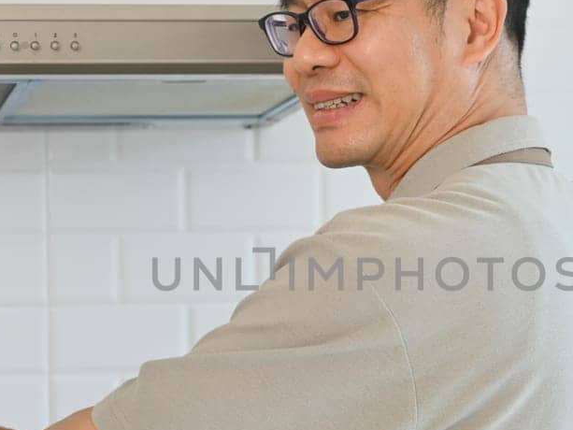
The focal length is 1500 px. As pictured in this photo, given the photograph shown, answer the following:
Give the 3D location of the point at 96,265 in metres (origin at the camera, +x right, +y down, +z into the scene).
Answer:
(-0.31, 0.08, 2.44)

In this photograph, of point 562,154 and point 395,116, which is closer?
point 395,116

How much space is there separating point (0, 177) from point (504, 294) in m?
1.28

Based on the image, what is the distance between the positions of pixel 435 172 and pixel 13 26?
0.59m

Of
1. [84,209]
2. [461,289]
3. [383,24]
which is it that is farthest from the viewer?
[84,209]

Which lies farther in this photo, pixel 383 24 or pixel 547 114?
pixel 547 114

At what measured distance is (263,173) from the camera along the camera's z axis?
2474 millimetres

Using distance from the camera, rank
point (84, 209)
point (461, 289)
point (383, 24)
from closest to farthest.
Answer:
point (461, 289) < point (383, 24) < point (84, 209)

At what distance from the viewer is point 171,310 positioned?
96.8 inches

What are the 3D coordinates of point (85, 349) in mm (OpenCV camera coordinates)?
(-324, 217, 2439)

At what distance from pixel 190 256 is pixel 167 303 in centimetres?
8

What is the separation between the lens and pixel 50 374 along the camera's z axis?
7.98 feet

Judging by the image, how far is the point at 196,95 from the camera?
2.19 m

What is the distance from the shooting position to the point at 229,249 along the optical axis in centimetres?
247

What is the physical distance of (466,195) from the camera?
144 cm

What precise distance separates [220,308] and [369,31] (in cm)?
91

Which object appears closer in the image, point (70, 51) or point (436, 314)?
point (436, 314)

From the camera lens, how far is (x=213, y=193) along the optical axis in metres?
2.47

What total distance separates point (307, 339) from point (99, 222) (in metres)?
1.16

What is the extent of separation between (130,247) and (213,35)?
0.64 meters

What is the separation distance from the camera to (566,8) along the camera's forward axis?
2.51 m

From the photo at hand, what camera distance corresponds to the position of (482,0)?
1.65m

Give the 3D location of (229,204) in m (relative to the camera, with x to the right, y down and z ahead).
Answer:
(-0.09, -0.02, 2.47)
